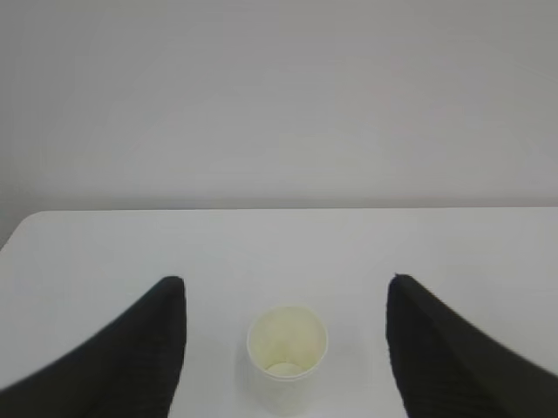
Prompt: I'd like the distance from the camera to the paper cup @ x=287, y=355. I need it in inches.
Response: about 16.2 in

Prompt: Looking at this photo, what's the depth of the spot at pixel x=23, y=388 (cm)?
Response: about 7.0 cm

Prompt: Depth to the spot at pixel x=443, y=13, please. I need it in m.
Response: about 0.484 m

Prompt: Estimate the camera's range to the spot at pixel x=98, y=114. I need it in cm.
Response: about 57.1 cm

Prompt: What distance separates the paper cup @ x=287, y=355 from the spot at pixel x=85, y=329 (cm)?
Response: about 22.8 cm

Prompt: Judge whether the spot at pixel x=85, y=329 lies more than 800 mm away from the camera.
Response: nope

